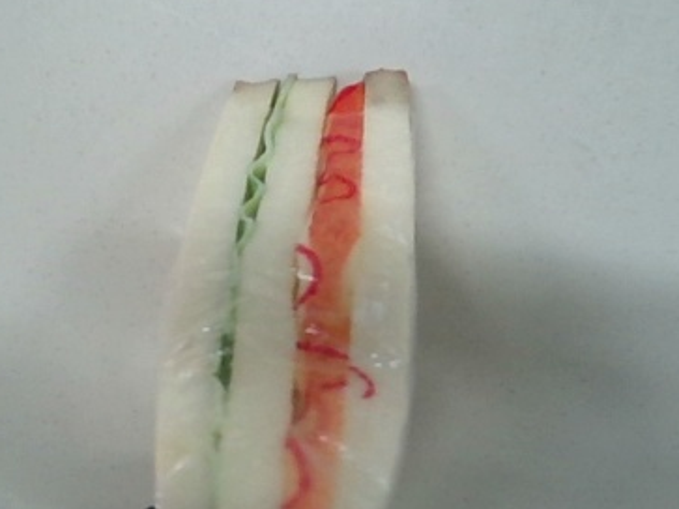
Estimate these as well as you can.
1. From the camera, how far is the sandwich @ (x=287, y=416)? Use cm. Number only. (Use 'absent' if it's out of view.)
12.6
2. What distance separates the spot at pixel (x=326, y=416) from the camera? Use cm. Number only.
12.6
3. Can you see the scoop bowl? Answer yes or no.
no
